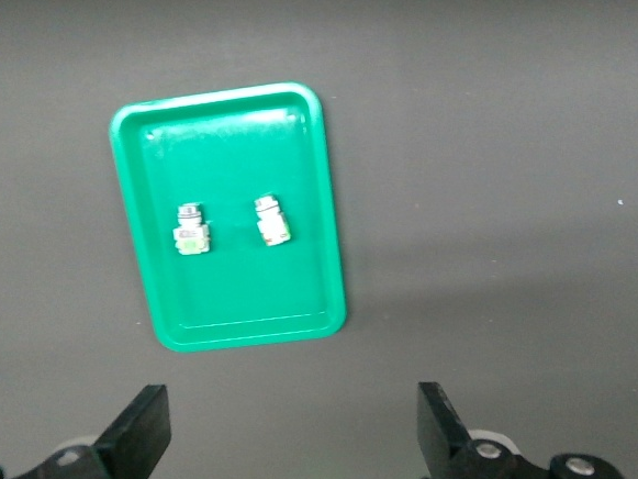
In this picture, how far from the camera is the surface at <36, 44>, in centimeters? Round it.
54 centimeters
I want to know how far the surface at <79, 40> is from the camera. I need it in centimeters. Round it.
53 centimeters
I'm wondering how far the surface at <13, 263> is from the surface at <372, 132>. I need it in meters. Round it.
0.53 meters
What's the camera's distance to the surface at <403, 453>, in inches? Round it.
25 inches
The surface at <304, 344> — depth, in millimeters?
613 millimeters
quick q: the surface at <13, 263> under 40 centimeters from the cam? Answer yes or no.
no
